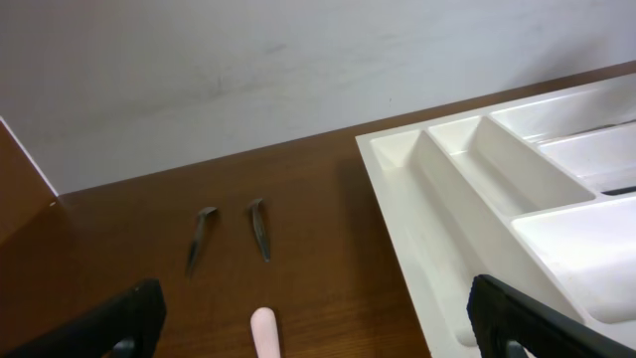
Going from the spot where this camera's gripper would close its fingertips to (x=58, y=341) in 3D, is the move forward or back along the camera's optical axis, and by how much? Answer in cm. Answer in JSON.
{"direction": "back", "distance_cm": 3.5}

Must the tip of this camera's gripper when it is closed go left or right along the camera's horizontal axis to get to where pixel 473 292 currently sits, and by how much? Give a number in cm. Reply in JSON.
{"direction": "right", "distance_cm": 4.6}

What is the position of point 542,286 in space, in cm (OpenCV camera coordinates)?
(15.0, 7.2, 21.5)

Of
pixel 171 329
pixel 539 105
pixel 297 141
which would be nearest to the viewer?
pixel 171 329

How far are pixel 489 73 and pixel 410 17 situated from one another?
0.603 feet

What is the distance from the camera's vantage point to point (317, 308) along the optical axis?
28.9 cm

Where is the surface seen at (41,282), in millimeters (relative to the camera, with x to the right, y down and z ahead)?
(-362, 134, 416)

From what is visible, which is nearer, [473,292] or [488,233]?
[473,292]

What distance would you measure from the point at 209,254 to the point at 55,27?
464 mm

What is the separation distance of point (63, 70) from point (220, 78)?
26.4 cm

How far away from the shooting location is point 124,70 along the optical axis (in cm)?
54.9

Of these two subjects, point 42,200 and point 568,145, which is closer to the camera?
point 568,145

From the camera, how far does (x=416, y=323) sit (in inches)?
10.09

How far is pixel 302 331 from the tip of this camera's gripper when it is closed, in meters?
0.202

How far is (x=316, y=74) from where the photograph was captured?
57.1cm

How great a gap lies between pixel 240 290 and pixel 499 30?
58.4cm

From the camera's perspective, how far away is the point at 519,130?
0.437 m

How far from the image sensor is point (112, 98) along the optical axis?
0.571 metres

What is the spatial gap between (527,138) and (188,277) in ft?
1.541

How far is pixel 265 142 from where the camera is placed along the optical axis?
0.627m

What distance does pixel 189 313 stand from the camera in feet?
1.043

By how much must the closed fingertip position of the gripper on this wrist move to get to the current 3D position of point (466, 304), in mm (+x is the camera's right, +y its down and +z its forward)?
(120, 67, 164)

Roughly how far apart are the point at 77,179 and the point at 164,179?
0.199 metres

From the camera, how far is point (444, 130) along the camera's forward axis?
43.1 centimetres

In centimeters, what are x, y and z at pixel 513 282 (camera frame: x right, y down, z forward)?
(14.9, 7.9, 24.5)

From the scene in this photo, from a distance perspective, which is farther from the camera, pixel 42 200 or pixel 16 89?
pixel 42 200

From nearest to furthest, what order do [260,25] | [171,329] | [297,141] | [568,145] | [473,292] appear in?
[473,292], [171,329], [568,145], [260,25], [297,141]
